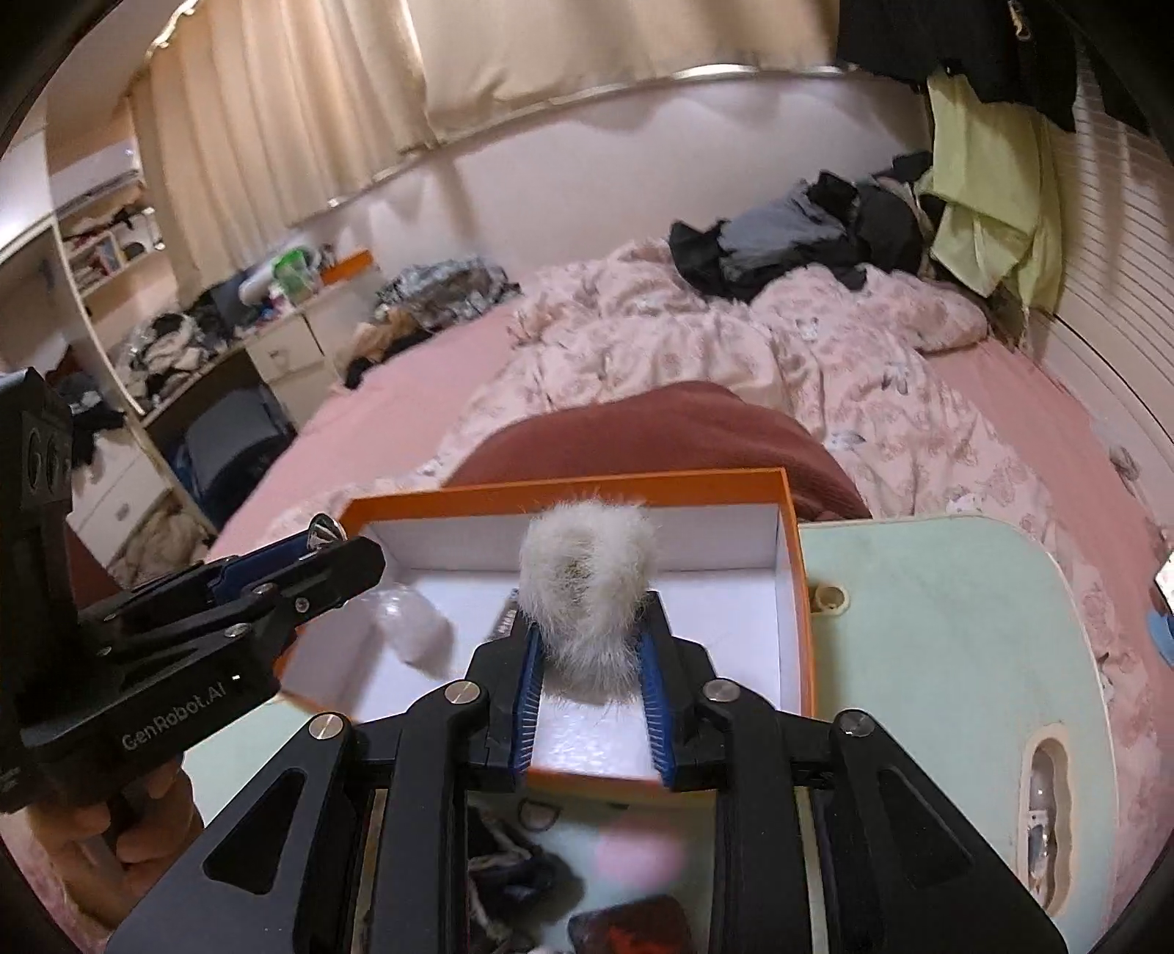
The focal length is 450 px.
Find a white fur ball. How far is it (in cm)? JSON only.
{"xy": [588, 551], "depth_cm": 10.8}
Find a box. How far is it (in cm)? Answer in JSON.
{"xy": [731, 581], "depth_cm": 21.0}
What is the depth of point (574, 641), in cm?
10.3
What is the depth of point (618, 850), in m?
0.13
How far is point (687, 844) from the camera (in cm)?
12.7
